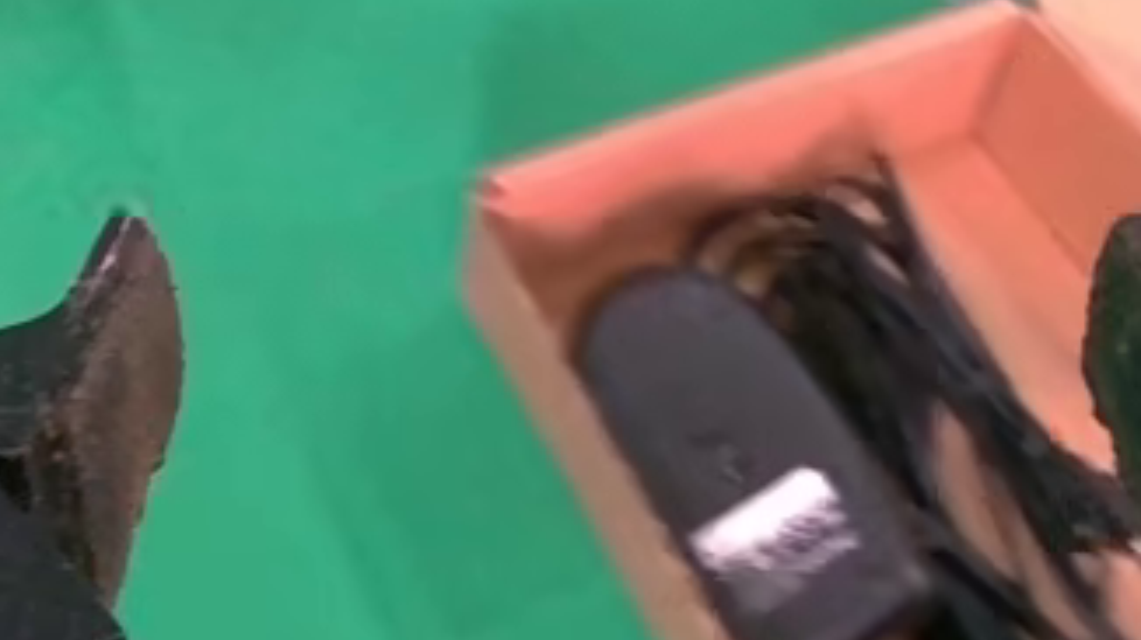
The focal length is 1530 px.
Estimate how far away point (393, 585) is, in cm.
36.1
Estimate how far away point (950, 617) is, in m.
0.345
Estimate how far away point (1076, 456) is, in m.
0.394
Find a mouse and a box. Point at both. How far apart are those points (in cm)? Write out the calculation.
Mouse: at (740, 477), depth ≈ 34.0 cm
Box: at (1135, 145), depth ≈ 41.4 cm
Difference in the image plane ≈ 14.0 cm
Depth difference = 41.4 - 34.0 = 7.4 cm
Total distance = sqrt(difference in the image plane^2 + depth difference^2) = sqrt(14.0^2 + 7.4^2) = 15.8 cm
